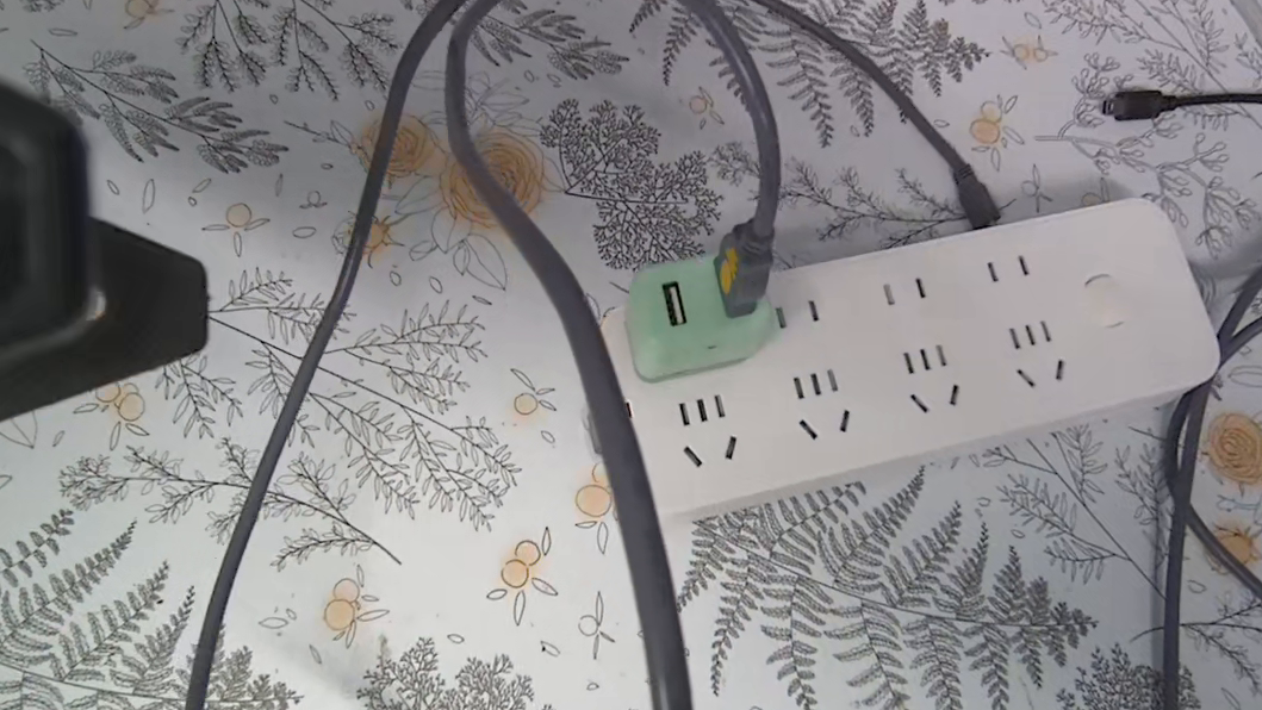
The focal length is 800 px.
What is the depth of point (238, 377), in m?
0.297
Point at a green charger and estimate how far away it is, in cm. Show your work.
Location: (685, 335)
Edge pixels: (686, 258), (710, 367)
Apparent size = √((710 − 686)² + (367 − 258)²) = 112 px
Physical size ≈ 3.5 cm
Depth = focal length × physical size ÷ apparent size = 800 × 3.5 ÷ 112 = 25.0 cm
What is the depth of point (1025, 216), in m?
0.342
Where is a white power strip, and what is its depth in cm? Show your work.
Location: (971, 340)
Edge pixels: (889, 250), (939, 456)
Apparent size = √((939 − 889)² + (456 − 250)²) = 212 px
Physical size ≈ 7.3 cm
Depth = focal length × physical size ÷ apparent size = 800 × 7.3 ÷ 212 = 27.5 cm
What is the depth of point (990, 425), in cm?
28.8
